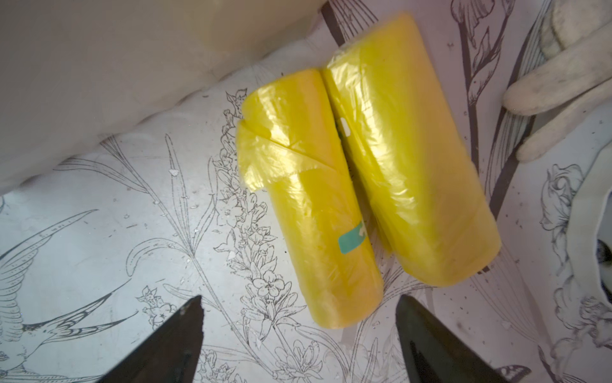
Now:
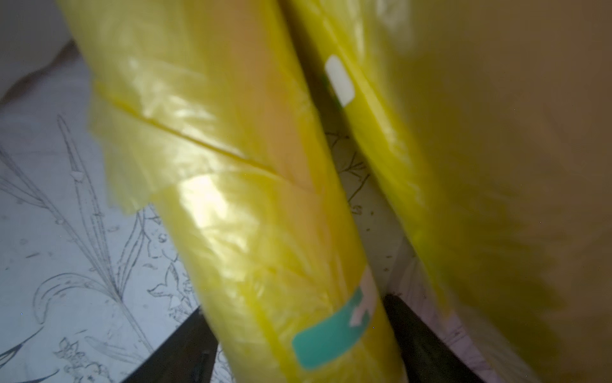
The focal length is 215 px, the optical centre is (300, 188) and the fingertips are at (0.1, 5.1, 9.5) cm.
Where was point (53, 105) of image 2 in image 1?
[164, 127]
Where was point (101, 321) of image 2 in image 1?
[176, 272]
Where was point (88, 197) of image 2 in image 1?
[179, 186]
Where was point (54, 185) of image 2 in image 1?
[156, 178]
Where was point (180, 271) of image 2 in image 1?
[237, 234]
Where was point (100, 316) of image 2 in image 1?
[176, 268]
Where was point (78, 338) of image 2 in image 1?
[157, 285]
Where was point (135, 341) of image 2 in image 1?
[200, 285]
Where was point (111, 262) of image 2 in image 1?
[190, 229]
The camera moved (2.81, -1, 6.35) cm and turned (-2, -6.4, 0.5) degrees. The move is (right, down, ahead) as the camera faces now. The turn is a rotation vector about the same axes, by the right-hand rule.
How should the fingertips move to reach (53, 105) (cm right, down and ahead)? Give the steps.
Match in image 1: (164, 127)
Lens distortion: small
Without the rotation = (164, 127) rotated by (2, 6.4, -0.5) degrees = (194, 124)
Parallax in x = 194 − 53 = 141 px
Pixels from centre = 194 − 300 = -106 px
Depth = (focal length × move right − pixels from centre × move ahead) ÷ parallax = (215 × 2.81 − (-106) × 6.35) ÷ 141 = (604.15 − (-673.1)) ÷ 141 = 1277.25 ÷ 141 = 9.1 cm
Right of the camera ≈ -10.5 cm
Down from the camera ≈ -3.3 cm
Offset = (right, down, depth) − fingertips = (-10.5, -3.3, 9.1) − (0.1, 5.1, 9.5) = (-10.6, -8.4, -0.4) cm
Between the fingers? no
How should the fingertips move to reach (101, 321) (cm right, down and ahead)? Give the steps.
Match in image 1: (176, 272)
Lens distortion: small
Without the rotation = (176, 272) rotated by (2, 6.4, -0.5) degrees = (208, 260)
Parallax in x = 208 − 101 = 107 px
Pixels from centre = 208 − 300 = -92 px
Depth = (focal length × move right − pixels from centre × move ahead) ÷ parallax = (215 × 2.81 − (-92) × 6.35) ÷ 107 = (604.15 − (-584.2)) ÷ 107 = 1188.35 ÷ 107 = 11.1 cm
Right of the camera ≈ -10.3 cm
Down from the camera ≈ 6.4 cm
Offset = (right, down, depth) − fingertips = (-10.3, 6.4, 11.1) − (0.1, 5.1, 9.5) = (-10.4, 1.3, 1.6) cm
Between the fingers? no
